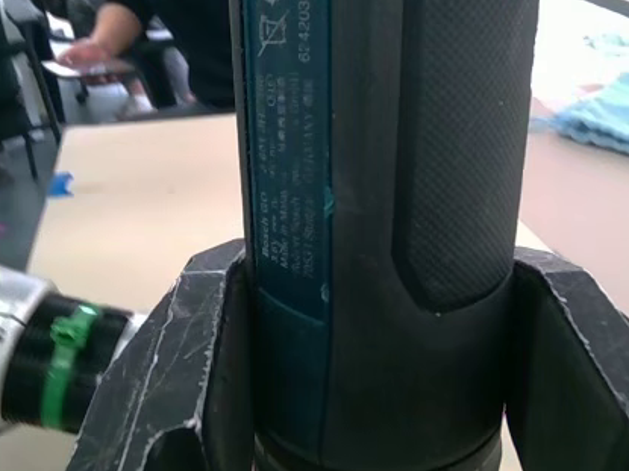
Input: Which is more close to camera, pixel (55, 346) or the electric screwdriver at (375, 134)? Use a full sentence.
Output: Weighing pixel (55, 346) against the electric screwdriver at (375, 134) for camera distance, the nearer is the electric screwdriver at (375, 134).
